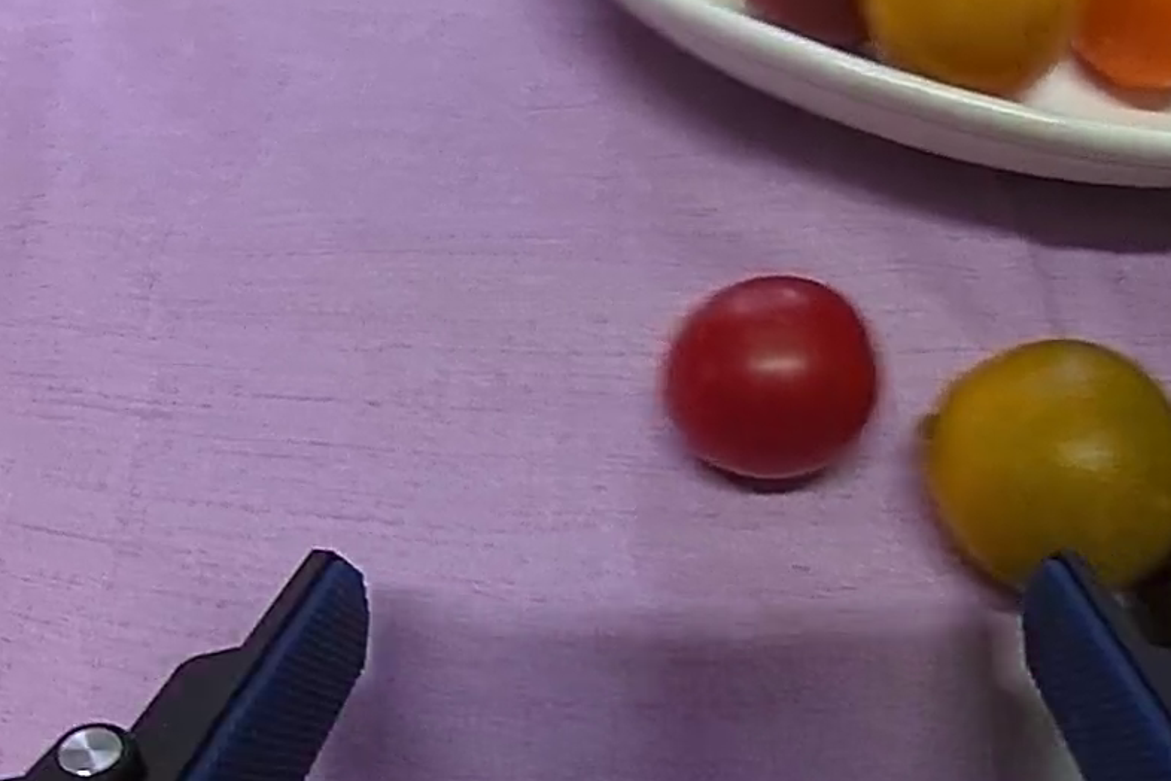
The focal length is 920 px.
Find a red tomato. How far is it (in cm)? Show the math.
Location: (770, 377)
Edge pixels: (660, 381), (879, 381)
Size in pixels = 879 - 660 = 219 px
Real size: about 3.3 cm
Depth = focal length * real size / size in pixels = 920 * 3.3 / 219 = 13.9 cm
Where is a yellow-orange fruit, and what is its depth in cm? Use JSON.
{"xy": [1061, 462], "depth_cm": 11.7}
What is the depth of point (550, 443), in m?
0.146
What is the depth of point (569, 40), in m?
0.202
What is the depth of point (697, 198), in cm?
17.7
